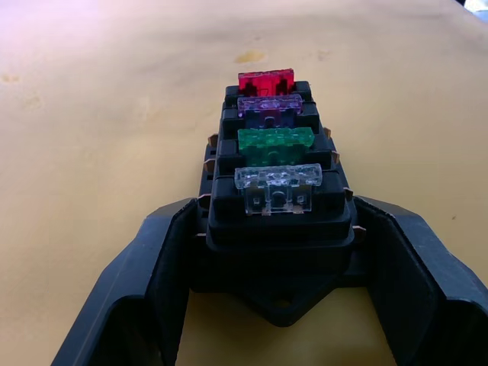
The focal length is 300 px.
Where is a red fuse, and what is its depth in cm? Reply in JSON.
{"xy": [266, 80], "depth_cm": 12.4}
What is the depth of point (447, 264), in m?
0.06
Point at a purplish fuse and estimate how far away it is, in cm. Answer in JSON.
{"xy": [271, 104], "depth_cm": 11.1}
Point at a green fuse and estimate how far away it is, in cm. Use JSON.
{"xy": [274, 146], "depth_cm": 9.3}
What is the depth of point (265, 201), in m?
0.08
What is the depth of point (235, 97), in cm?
12.4
